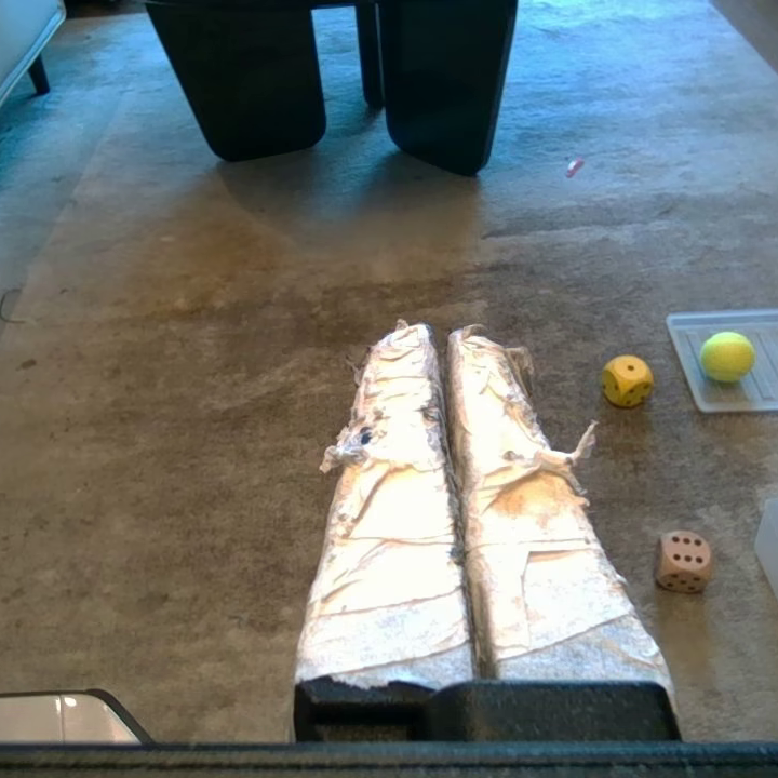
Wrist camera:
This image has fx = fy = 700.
Question: What's the tan die at (683, 562)'s width? Use cm.
Answer: 5.8

Question: Give me the depth of the tan die at (683, 562). Use cm.
Answer: 73.0

